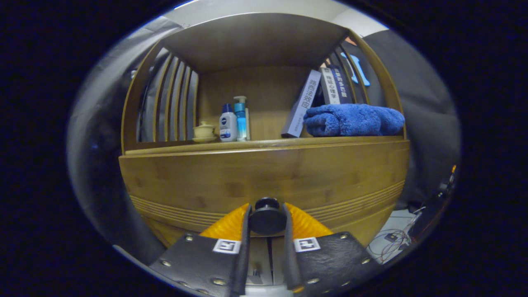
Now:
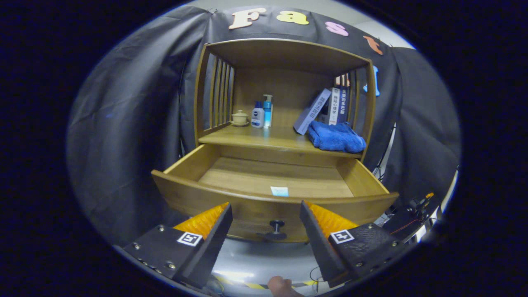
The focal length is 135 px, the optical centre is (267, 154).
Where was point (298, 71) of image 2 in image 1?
[273, 66]
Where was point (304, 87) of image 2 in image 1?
[284, 83]
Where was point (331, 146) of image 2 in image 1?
[362, 124]
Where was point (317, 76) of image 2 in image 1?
[299, 69]
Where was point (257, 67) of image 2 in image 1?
[223, 69]
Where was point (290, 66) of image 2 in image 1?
[262, 59]
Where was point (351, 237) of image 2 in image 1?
on the gripper
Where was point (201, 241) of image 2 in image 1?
on the gripper
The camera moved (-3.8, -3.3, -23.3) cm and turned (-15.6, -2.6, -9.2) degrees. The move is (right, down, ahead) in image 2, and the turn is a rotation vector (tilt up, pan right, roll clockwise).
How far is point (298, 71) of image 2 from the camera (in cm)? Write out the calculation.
Same point in image 1: (273, 66)
Lens distortion: too large to triangulate
Depth by eye ≈ 56.5 cm
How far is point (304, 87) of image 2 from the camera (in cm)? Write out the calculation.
Same point in image 1: (284, 83)
Lens distortion: too large to triangulate
Depth by eye ≈ 60.3 cm
